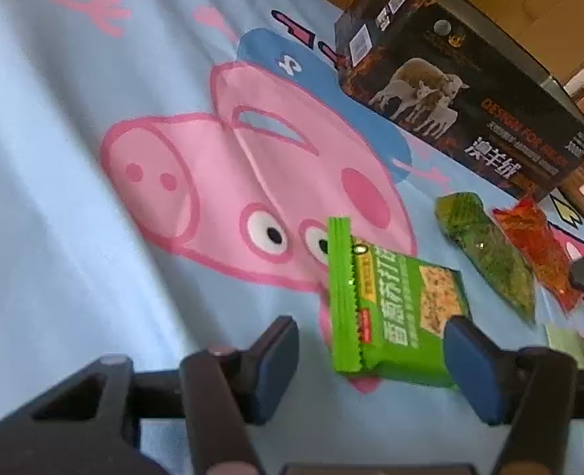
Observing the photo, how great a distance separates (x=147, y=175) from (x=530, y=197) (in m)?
0.316

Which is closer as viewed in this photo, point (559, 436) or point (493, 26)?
point (559, 436)

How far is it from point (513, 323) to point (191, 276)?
189mm

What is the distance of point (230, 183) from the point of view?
20.4cm

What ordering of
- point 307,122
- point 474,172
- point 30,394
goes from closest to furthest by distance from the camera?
1. point 30,394
2. point 307,122
3. point 474,172

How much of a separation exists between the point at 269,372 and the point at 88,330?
0.065 meters

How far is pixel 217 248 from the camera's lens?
0.597ft

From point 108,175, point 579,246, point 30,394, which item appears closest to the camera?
point 30,394

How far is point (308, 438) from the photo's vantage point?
0.156m

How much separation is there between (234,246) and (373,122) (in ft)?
0.527

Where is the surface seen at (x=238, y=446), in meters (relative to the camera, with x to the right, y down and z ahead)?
(-0.009, 0.031, 0.070)

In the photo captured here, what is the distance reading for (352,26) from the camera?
34.6 cm

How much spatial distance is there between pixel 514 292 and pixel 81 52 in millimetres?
259

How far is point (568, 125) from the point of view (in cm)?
32.0

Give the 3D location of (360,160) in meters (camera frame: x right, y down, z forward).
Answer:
(0.038, -0.043, 0.270)

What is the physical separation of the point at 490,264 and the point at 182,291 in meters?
0.178

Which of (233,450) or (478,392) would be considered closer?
(233,450)

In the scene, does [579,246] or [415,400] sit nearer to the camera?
[415,400]

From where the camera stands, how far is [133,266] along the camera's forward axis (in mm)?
147

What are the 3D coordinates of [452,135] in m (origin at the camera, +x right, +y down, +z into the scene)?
(0.112, -0.073, 0.332)

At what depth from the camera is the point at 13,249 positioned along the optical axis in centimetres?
13.6

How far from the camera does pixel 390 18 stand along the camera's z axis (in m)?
0.286

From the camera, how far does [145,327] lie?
0.469 ft
